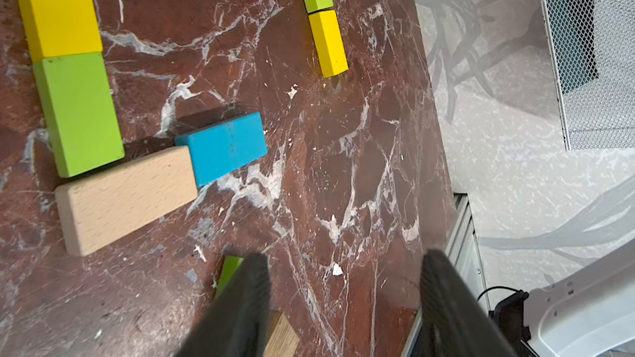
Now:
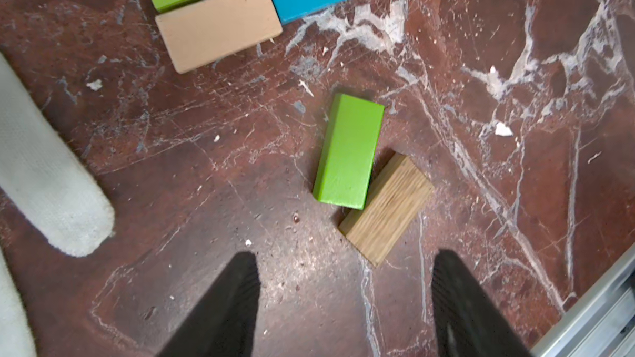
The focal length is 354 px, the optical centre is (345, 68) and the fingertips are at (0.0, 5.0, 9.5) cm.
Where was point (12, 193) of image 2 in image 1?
out of view
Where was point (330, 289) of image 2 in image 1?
out of view
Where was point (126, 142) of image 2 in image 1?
out of view
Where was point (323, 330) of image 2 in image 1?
out of view
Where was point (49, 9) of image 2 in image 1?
out of view
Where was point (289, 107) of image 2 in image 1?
[181, 278]
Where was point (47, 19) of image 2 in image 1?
out of view
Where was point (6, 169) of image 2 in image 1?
out of view
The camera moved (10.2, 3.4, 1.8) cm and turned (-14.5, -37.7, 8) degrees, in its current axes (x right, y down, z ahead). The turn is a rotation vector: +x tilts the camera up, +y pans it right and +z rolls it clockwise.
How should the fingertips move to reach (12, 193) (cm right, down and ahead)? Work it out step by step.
Match in image 1: out of view, so can't triangulate
Depth by eye ≈ 16.2 cm
Right of the camera ≈ -15.3 cm
Down from the camera ≈ 5.4 cm
Offset = (right, down, depth) - fingertips = (-15.3, 5.4, 16.2) - (0.0, 5.0, 9.5) = (-15.3, 0.4, 6.7) cm
Between the fingers? no
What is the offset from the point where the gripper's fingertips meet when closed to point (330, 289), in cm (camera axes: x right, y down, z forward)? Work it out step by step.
Match in image 1: out of view, so can't triangulate
Depth by eye ≈ 21.7 cm
Right of the camera ≈ -0.9 cm
Down from the camera ≈ 12.7 cm
Offset = (right, down, depth) - fingertips = (-0.9, 12.7, 21.7) - (0.0, 5.0, 9.5) = (-0.9, 7.7, 12.2) cm
Between the fingers? no
